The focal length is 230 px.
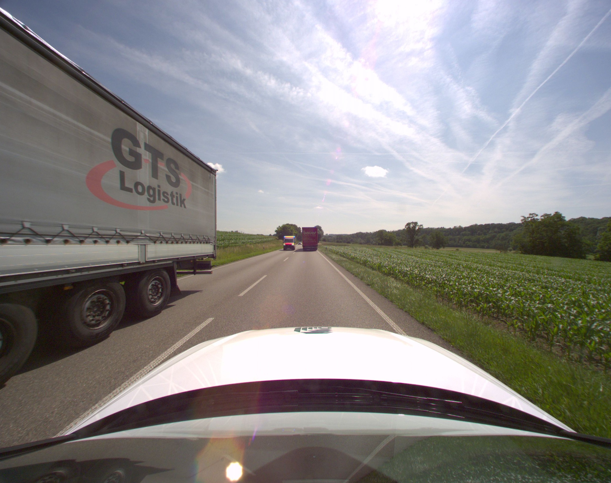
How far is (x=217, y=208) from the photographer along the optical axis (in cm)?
797

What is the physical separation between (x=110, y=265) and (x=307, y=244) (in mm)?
33392

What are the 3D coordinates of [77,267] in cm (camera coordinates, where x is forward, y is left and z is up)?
(315, 320, -37)

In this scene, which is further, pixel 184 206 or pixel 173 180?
pixel 184 206

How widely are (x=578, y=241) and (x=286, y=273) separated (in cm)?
11017

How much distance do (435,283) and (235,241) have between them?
31.3 m

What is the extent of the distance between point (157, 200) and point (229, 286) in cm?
402

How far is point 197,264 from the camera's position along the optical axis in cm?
686

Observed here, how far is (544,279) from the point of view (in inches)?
584

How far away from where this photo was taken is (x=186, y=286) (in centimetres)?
610

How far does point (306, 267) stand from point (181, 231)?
8.56 meters

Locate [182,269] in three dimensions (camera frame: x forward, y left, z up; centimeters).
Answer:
(581, 324, -73)

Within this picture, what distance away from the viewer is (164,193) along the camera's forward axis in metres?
5.07

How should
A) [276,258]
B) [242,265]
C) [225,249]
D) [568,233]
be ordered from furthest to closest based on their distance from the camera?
[568,233] → [276,258] → [242,265] → [225,249]

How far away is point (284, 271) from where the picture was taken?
1198cm

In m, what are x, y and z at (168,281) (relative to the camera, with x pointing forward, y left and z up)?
(5.43, 3.36, -0.97)

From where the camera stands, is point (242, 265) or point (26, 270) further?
point (242, 265)

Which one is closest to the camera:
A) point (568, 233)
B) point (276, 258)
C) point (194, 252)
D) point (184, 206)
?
point (184, 206)

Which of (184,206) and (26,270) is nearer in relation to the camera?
(26,270)

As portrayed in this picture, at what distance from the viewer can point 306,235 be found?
3712 cm

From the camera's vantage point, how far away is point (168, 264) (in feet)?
17.2

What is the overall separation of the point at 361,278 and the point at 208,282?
6.09 meters

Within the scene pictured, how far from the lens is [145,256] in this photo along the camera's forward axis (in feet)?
14.6
